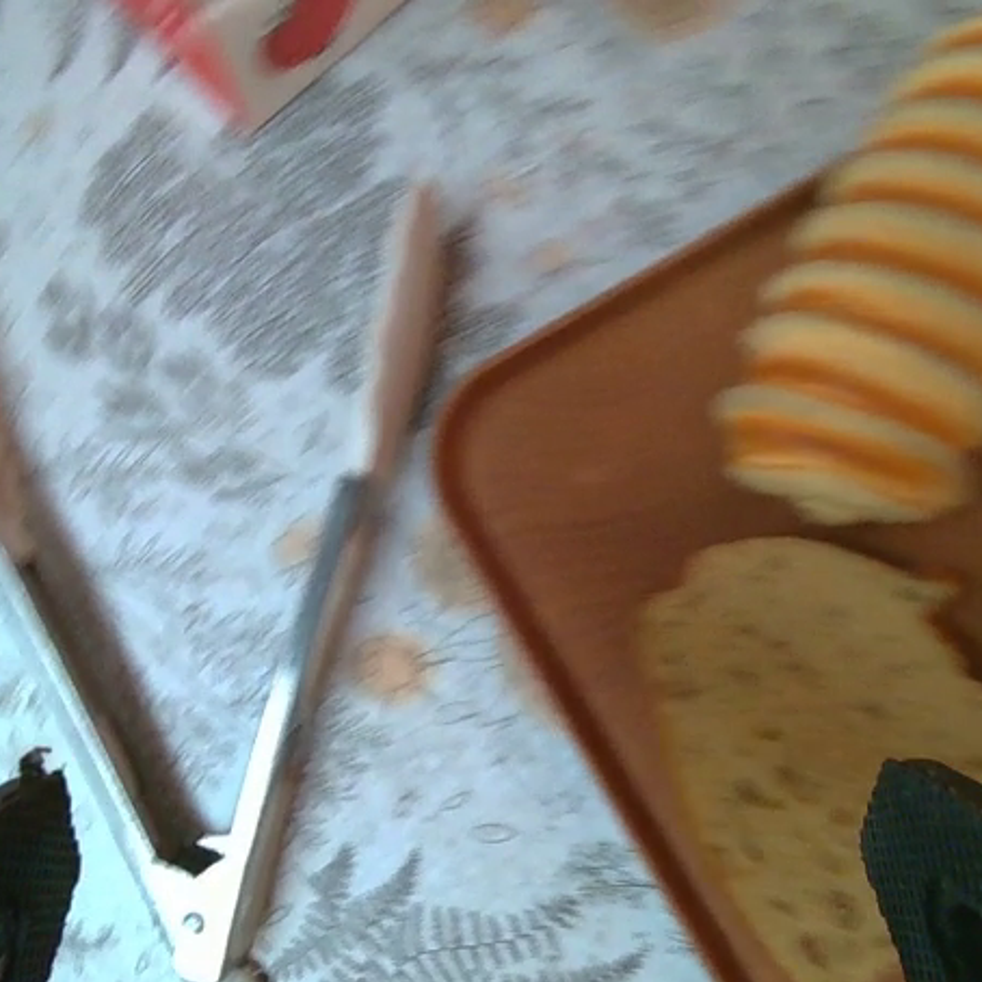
Looking through the wrist camera, the vertical separation between the gripper's forward line and the fake bread @ (896, 325) is 0.9 inches up.
The lateral move that lines the hand up with the fake bread @ (896, 325) is 4.3 inches right.
To line up with the brown board @ (595, 520), the gripper must shift right.
The forward distance from the fingertips along the gripper's axis to the brown board @ (595, 520) is 5.8 inches.
The remaining forward travel before the fingers are even with the fake bread @ (896, 325) is 5.5 inches.
